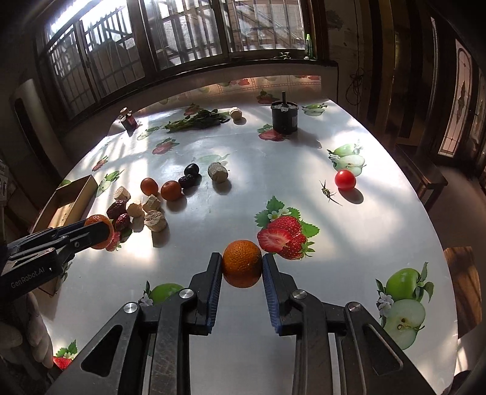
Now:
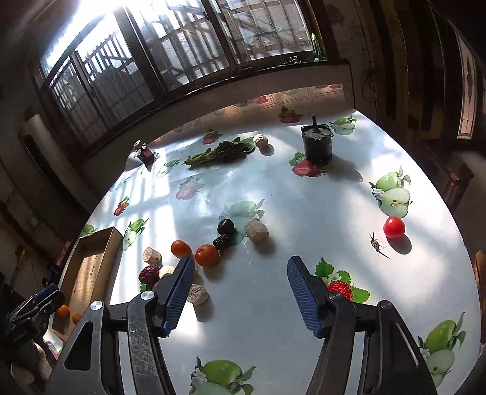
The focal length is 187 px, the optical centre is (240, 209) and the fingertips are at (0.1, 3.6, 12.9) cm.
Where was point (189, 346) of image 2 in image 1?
[140, 271]
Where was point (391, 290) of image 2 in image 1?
[342, 231]
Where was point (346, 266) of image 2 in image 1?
[296, 204]
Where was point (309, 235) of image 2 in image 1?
[265, 181]
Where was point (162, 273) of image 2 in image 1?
[129, 203]
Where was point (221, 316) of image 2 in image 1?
[175, 241]
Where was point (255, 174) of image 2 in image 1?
[225, 137]
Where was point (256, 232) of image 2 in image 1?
[216, 171]
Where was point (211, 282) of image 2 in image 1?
[171, 213]
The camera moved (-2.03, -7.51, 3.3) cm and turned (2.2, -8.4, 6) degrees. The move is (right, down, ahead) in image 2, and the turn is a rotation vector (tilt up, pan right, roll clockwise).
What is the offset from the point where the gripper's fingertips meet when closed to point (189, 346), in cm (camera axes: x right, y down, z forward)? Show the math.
Match in image 1: (140, 271)
Lens distortion: too large to triangulate
Depth by eye ≈ 18.4 cm
Right of the camera ≈ -6.4 cm
Down from the camera ≈ 17.3 cm
Offset = (right, down, depth) - fingertips = (-6.4, 17.3, 18.4) - (0.1, 3.6, 12.9) = (-6.5, 13.7, 5.5) cm
Between the fingers? no
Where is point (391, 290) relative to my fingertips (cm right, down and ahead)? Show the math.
Match in image 1: (342, 231)
Lens distortion: too large to triangulate
Depth by eye ≈ 14.7 cm
Right of the camera ≈ 17.5 cm
Down from the camera ≈ 9.2 cm
Offset = (right, down, depth) - fingertips = (17.5, 9.2, 14.7) - (0.1, 3.6, 12.9) = (17.4, 5.6, 1.8) cm
Between the fingers? no
